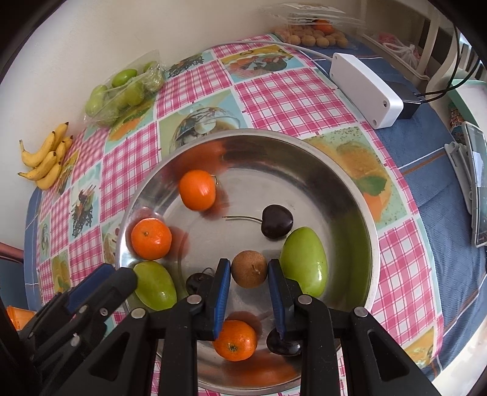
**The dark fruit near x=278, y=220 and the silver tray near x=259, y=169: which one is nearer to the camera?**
The dark fruit.

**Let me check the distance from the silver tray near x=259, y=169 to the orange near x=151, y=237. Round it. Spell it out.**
Twelve centimetres.

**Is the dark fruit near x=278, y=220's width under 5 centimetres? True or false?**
True.

